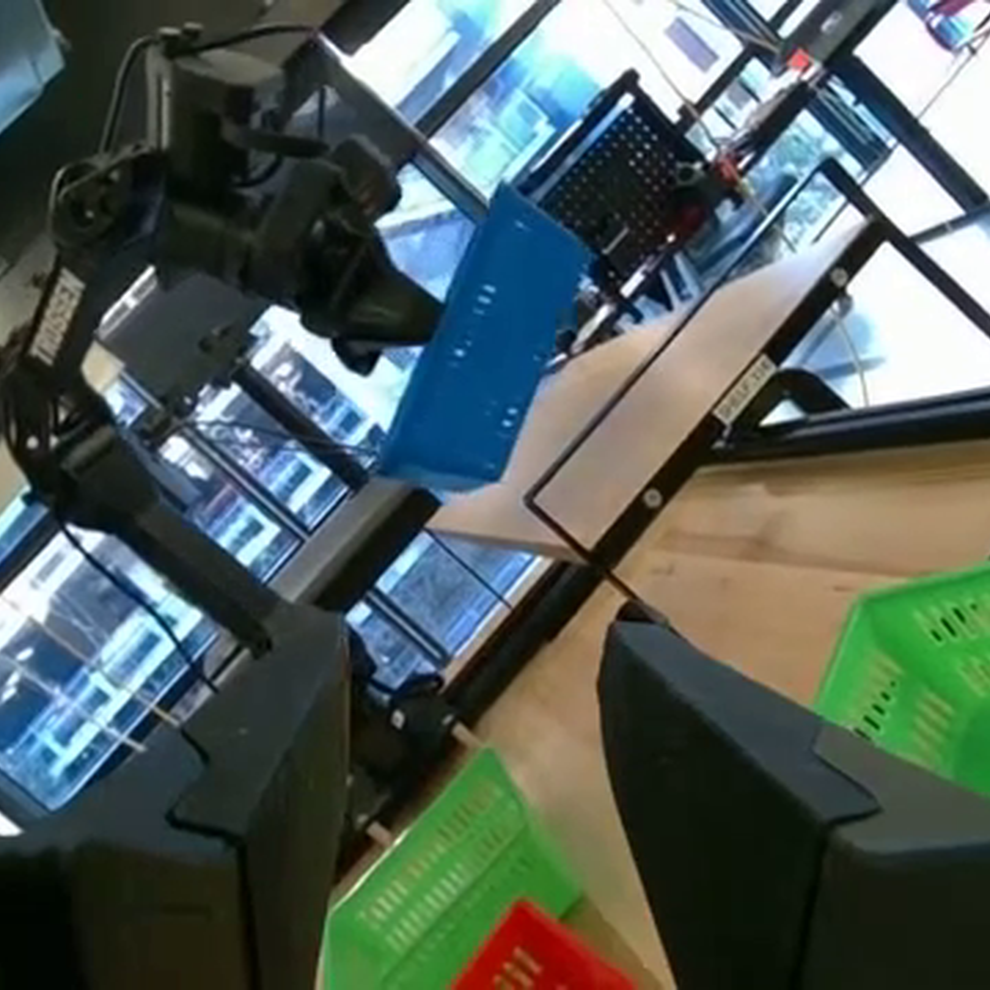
The blue basket: how long?
About 6.2 inches.
Determine whether the blue basket is narrower than 5 inches. Return a boolean.
True
The blue basket — depth?
About 18.7 inches.
